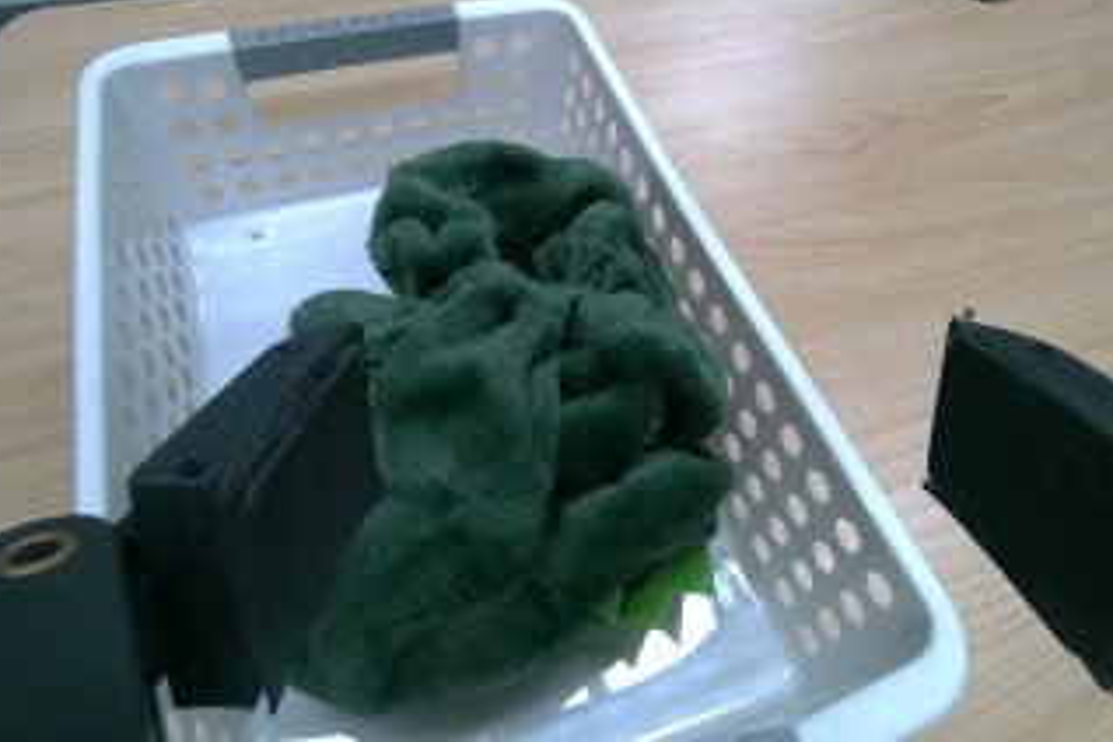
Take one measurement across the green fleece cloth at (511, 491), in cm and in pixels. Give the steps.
Actual span: about 15.1 cm
Edge pixels: (508, 144), (513, 680)
Span in the image = sqrt((513 - 508)^2 + (680 - 144)^2) = 536 px
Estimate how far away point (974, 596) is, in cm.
24.5
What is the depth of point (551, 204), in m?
0.236
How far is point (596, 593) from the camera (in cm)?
17.1
